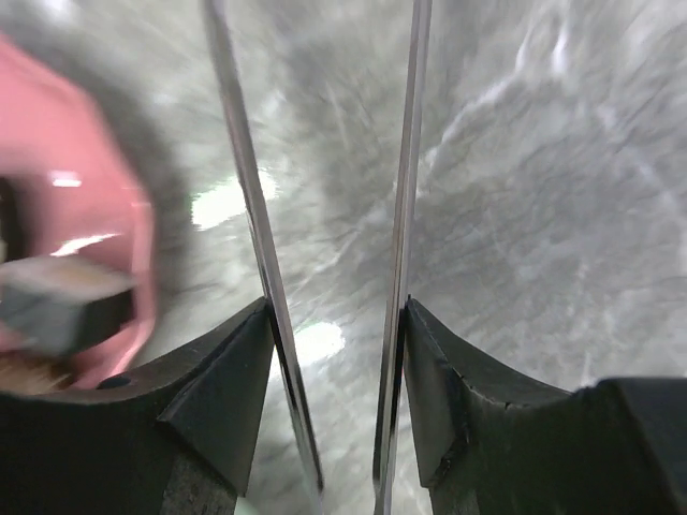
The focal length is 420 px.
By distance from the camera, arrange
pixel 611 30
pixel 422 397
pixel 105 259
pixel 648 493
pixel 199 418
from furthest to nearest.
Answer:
pixel 105 259, pixel 611 30, pixel 422 397, pixel 199 418, pixel 648 493

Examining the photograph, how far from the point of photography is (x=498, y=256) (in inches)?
7.49

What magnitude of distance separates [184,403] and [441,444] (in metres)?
0.05

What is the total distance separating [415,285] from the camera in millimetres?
195

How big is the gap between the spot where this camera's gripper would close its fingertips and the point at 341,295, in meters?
0.05

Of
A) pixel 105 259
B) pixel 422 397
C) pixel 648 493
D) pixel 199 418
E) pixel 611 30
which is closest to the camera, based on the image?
pixel 648 493

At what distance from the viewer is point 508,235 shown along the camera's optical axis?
0.19 metres

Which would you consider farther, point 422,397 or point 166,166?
point 166,166

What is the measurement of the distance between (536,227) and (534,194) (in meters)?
0.01

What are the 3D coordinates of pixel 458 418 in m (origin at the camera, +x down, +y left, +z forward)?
(0.026, -0.017, 0.067)

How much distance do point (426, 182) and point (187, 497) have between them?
0.484ft

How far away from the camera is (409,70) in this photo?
178 mm

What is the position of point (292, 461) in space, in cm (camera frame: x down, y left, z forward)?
(10.6, 3.0, 21.5)

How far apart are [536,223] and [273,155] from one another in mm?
120

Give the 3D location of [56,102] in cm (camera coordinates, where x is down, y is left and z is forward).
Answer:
(-6.4, 12.4, 17.5)

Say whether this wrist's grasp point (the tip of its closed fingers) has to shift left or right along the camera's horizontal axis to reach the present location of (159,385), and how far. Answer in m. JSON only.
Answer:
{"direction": "left", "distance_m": 0.028}

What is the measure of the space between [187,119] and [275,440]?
0.16 meters

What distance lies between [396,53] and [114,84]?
12.5 centimetres

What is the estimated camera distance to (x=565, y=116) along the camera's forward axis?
17.8cm

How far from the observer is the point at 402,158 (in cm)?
18.5

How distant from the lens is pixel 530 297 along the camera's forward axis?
193 millimetres

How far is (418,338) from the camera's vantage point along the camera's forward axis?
0.11 m

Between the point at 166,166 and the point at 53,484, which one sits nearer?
the point at 53,484

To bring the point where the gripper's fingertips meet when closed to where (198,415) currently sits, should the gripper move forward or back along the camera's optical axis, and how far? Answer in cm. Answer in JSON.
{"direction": "back", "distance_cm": 7.2}

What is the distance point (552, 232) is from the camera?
18.7cm

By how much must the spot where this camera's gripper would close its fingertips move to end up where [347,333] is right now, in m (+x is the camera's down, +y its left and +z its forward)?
(0.019, -0.003, 0.052)
